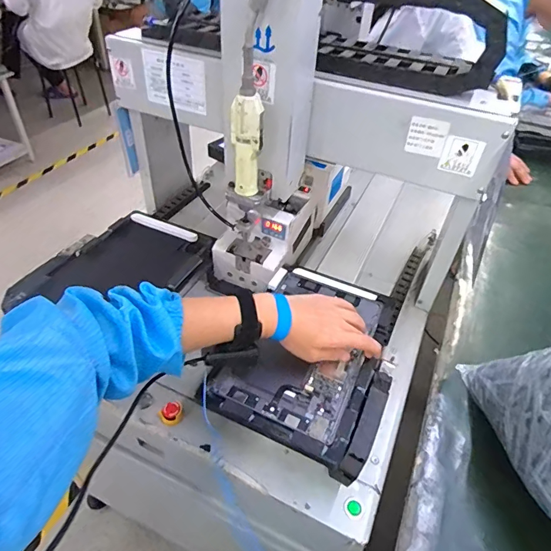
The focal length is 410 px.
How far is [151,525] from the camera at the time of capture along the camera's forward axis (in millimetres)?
1022

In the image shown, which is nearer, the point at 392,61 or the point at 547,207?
the point at 392,61

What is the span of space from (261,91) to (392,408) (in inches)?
19.15

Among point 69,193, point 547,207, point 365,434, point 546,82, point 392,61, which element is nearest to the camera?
point 365,434

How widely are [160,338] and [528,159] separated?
1122 mm

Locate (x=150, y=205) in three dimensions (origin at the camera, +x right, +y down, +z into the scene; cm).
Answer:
(-27.1, -15.3, 89.5)

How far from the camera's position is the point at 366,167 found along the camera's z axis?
637mm

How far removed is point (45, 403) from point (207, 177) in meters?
0.825

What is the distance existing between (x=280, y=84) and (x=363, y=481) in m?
0.526

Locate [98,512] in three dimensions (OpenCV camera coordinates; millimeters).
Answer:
(-442, 593, 1031)

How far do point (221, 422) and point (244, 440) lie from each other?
0.041 m

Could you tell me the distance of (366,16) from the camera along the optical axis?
2.272ft

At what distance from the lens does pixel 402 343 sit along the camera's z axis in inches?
27.66

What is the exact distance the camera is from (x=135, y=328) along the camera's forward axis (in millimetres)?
391

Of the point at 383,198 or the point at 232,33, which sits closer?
the point at 232,33

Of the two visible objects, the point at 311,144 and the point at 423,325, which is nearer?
the point at 311,144

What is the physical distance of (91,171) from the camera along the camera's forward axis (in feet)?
6.288

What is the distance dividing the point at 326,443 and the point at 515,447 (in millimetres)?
212

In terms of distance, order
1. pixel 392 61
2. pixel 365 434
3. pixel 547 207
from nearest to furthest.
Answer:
pixel 365 434, pixel 392 61, pixel 547 207

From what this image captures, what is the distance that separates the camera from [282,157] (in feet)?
1.985

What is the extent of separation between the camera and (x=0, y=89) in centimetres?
185.3

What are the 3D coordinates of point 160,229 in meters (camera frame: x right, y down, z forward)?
(-0.205, -0.081, 0.731)

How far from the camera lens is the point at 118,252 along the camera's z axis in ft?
2.280
